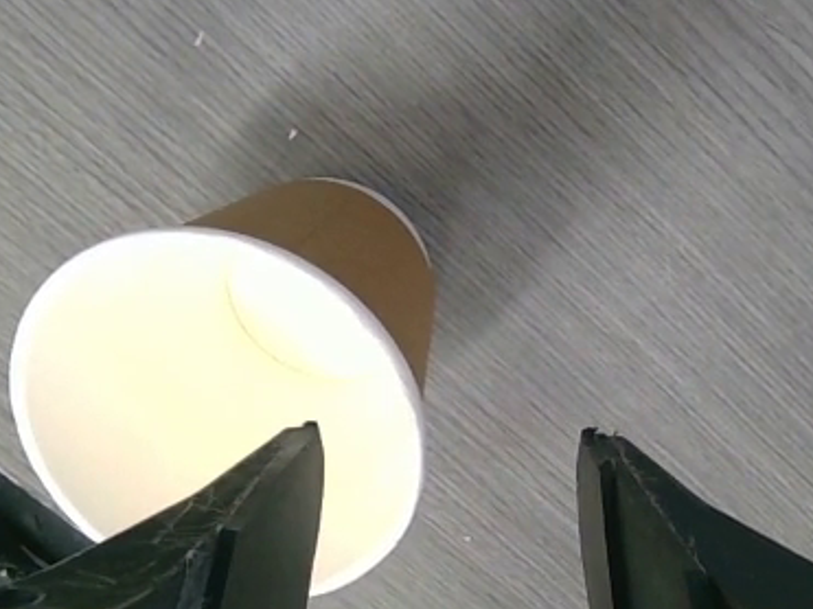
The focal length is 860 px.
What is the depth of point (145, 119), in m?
0.243
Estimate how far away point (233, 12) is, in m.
0.227
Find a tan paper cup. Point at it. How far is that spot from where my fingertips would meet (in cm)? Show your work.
Where the fingertips would meet: at (451, 451), depth ≈ 14.9 cm
Tan paper cup: at (277, 294), depth ≈ 25.6 cm
Ahead = object depth − fingertip depth = 25.6 − 14.9 = 10.7 cm
Right of the fingertips ≈ -5.4 cm
Down from the fingertips ≈ -3.4 cm
Distance = √(ahead² + right² + down²) = √(10.7² + (-5.4)² + (-3.4)²) = 12.5 cm
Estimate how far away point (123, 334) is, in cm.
18.1
